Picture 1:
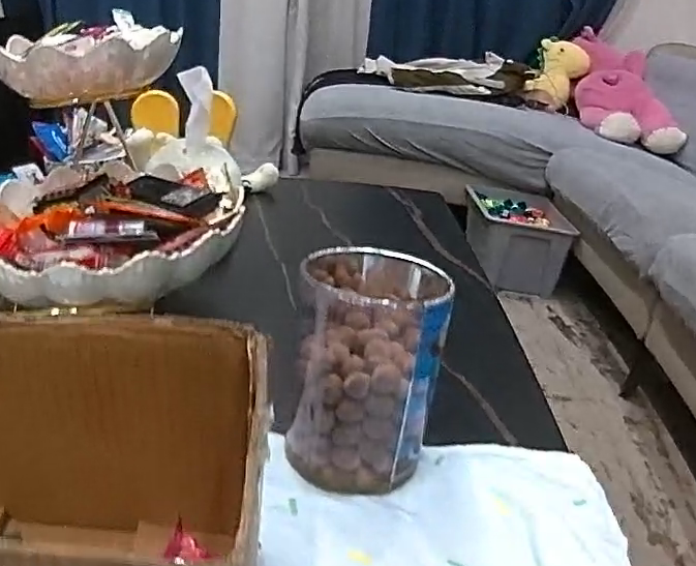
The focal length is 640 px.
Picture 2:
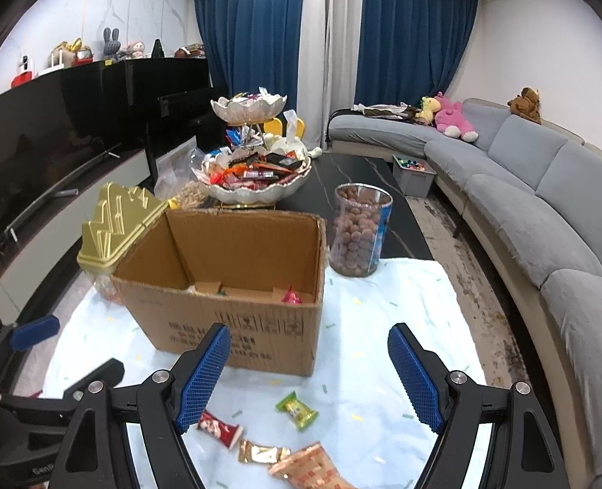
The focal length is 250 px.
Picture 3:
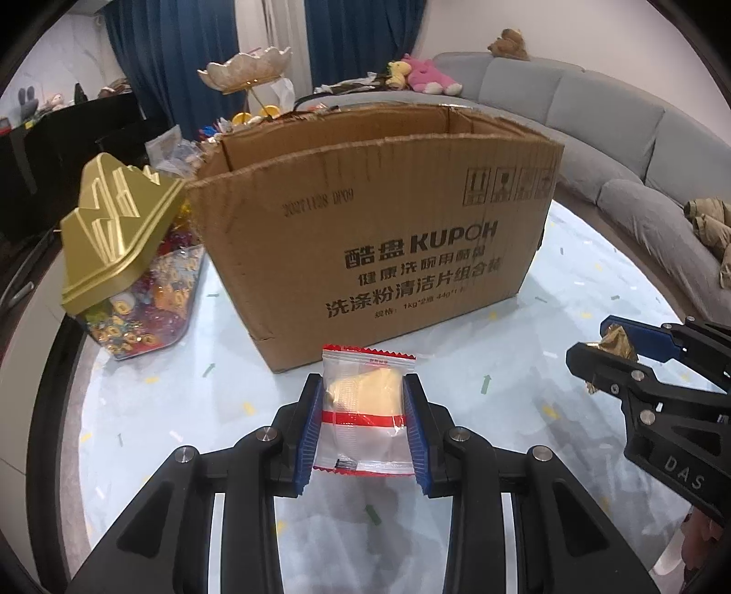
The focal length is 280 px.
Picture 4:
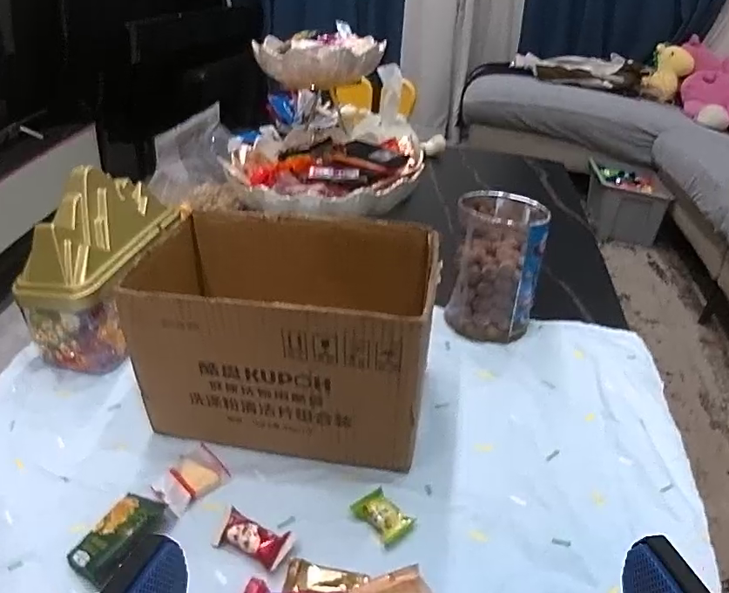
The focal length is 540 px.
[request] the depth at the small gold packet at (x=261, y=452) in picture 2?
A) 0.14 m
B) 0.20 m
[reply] B
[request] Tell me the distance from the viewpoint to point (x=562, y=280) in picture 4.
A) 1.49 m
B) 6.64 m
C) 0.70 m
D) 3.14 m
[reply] C
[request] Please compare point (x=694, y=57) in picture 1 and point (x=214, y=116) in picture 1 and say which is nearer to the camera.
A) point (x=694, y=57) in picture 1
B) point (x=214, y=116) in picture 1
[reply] B
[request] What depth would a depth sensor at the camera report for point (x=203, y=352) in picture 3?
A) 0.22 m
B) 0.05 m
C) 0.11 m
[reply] A
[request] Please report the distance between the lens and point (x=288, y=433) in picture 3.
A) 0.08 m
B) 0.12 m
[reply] A
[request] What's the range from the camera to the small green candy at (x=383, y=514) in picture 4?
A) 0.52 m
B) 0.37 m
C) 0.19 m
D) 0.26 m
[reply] B
